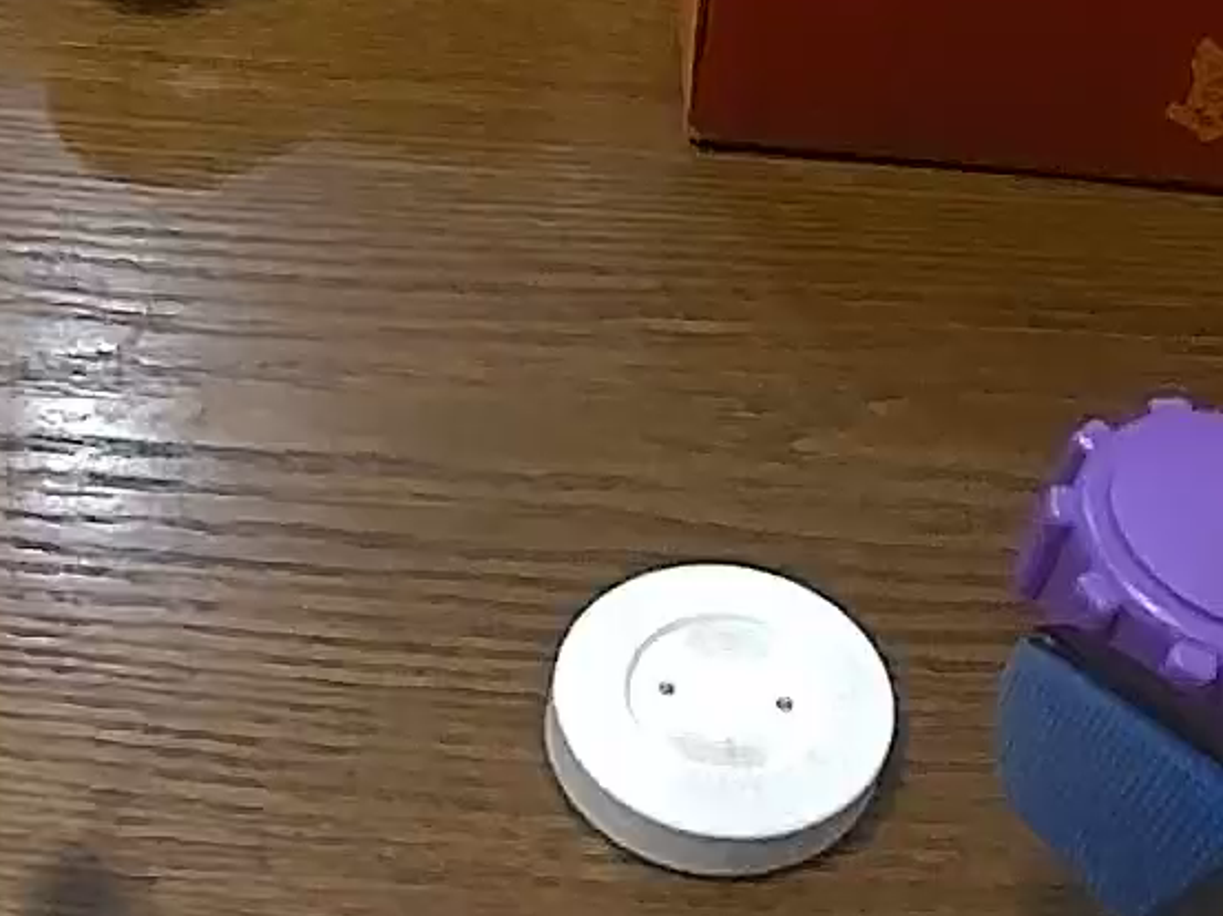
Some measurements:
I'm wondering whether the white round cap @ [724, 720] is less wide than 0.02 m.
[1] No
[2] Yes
1

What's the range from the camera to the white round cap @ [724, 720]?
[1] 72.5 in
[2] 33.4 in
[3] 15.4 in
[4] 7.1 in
4

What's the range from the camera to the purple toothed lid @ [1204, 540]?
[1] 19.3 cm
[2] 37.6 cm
1

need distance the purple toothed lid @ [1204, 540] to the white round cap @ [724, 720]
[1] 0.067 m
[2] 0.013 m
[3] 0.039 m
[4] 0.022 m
1

